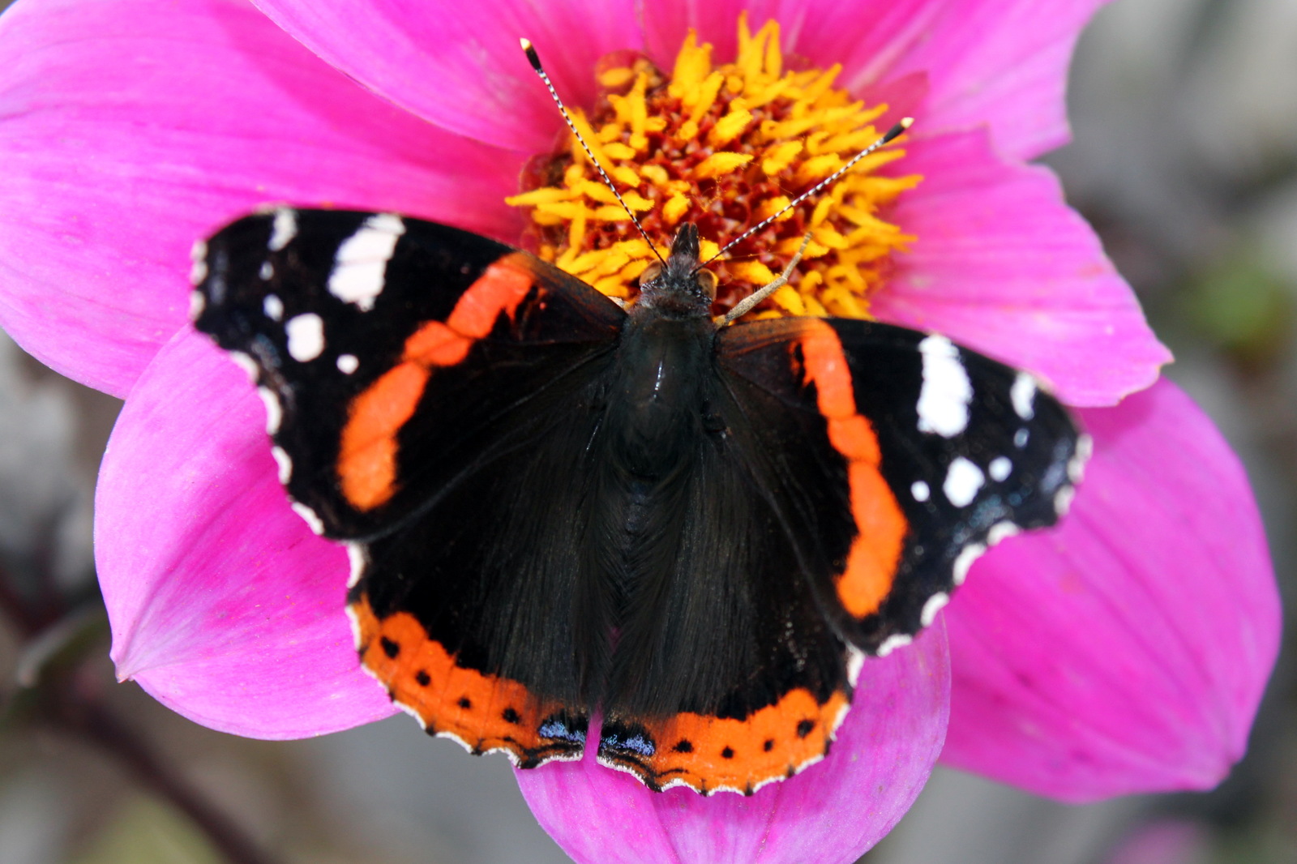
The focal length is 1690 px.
The breadth of the flower center is about 2.5 centimeters.
